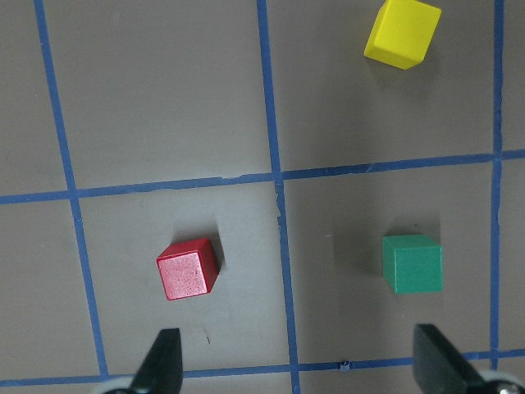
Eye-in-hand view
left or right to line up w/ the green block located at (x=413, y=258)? right
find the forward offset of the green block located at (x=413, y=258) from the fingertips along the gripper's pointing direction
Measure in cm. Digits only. 22.8
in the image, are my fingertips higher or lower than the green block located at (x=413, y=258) lower
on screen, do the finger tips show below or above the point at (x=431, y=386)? above
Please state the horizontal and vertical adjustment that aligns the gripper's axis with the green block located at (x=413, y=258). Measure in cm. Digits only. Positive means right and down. (13.7, 2.9)
